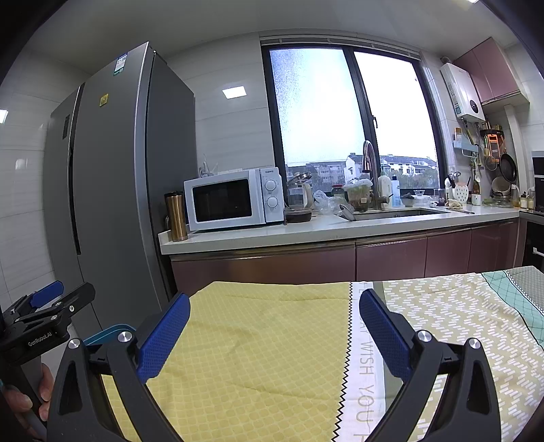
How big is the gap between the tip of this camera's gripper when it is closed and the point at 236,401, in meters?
0.168

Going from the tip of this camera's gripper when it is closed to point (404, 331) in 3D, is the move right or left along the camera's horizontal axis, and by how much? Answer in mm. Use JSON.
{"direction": "right", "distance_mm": 52}

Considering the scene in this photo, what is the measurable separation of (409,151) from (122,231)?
1.889 m

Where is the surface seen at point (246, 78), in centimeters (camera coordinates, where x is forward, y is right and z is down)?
(111.0, -18.1, -105.8)

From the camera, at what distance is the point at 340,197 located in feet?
3.879

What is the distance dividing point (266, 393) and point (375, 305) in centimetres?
19.1

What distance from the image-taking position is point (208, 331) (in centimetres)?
32.4

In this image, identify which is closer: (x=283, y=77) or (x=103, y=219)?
(x=103, y=219)

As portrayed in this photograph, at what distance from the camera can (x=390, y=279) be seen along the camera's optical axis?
723 millimetres

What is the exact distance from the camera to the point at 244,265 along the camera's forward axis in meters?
0.747

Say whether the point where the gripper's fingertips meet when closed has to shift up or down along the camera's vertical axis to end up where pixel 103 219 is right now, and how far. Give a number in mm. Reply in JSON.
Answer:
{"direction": "up", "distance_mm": 103}

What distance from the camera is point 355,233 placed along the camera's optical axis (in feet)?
2.317

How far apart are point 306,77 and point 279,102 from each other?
1.008 ft

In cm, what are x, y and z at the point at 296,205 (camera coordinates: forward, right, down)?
(116.0, 13.2, -16.6)

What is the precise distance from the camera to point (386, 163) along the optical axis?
1.321 meters

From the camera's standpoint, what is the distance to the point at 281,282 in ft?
2.466

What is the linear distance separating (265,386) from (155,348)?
196 millimetres

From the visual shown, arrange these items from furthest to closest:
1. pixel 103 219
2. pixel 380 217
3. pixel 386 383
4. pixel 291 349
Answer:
pixel 380 217 → pixel 103 219 → pixel 291 349 → pixel 386 383

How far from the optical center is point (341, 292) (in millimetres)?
403

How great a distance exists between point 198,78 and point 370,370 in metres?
1.703

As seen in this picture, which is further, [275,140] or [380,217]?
[275,140]

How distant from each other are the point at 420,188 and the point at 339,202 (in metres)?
0.813

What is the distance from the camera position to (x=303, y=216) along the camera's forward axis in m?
0.951

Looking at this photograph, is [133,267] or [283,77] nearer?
[133,267]

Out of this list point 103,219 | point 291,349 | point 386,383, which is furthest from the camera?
point 103,219

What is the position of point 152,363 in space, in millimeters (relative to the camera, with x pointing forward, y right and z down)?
(62, -49, 52)

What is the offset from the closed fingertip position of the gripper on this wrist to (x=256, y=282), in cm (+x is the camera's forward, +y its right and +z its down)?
(62.7, -6.4, 13.5)
